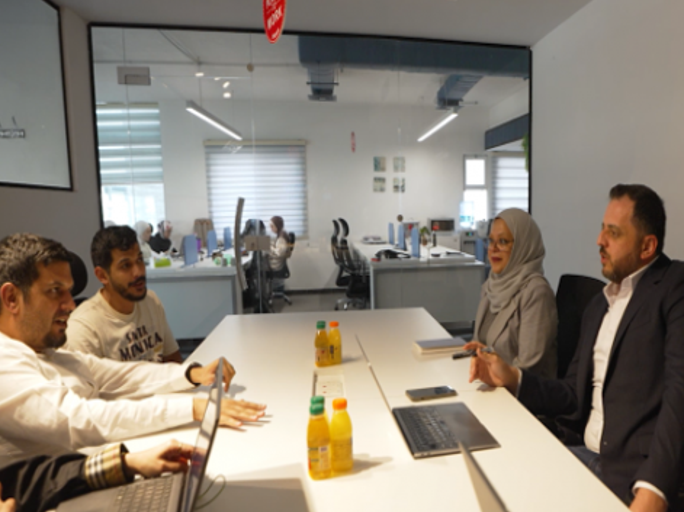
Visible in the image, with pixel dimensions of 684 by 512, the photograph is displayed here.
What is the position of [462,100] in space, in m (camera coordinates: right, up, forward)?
(1.12, 1.44, 4.28)

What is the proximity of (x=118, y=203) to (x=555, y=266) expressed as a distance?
11.9 feet

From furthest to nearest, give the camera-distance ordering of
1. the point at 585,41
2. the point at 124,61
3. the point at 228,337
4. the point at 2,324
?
the point at 124,61 > the point at 585,41 > the point at 228,337 > the point at 2,324

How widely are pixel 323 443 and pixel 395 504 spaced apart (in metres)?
0.20

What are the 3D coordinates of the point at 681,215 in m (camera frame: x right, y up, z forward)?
(1.71, 0.20, 2.29)

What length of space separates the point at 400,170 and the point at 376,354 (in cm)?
263

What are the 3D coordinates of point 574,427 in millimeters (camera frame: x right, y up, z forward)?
(808, -596, 1572)

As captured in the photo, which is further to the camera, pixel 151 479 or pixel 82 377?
pixel 82 377

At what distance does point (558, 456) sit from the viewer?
1.12 metres

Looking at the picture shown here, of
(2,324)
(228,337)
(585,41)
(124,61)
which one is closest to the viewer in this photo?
(2,324)

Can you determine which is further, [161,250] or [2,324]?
[161,250]

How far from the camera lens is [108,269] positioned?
1913 millimetres

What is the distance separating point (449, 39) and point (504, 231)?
2.54m

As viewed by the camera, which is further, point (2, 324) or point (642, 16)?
point (642, 16)

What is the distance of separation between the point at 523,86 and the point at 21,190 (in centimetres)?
396

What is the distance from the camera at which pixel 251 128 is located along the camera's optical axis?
13.5 ft

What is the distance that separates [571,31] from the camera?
333cm

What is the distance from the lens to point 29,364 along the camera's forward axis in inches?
44.7

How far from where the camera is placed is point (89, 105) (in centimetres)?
363

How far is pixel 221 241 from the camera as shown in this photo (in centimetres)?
420

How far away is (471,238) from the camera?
4.43m

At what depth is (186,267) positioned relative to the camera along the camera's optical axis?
414 centimetres

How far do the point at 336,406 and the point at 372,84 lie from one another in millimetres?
3646
